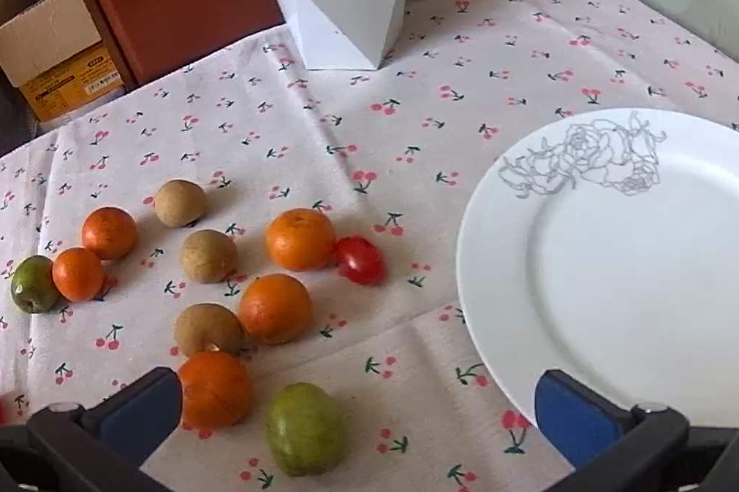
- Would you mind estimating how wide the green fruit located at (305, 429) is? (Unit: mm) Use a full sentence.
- A grasp on the green fruit located at (305, 429) requires a jaw opening of about 30 mm.
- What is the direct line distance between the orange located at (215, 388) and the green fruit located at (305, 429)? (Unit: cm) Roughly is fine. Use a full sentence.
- In the real scene, the orange located at (215, 388) and the green fruit located at (305, 429) are separated by 4 cm, point to point.
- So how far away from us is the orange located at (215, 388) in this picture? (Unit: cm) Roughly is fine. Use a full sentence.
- In this image, the depth of the orange located at (215, 388) is roughly 20 cm.
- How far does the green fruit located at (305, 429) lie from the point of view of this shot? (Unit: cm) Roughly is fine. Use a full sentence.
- The distance between the lens and the green fruit located at (305, 429) is 19 cm.
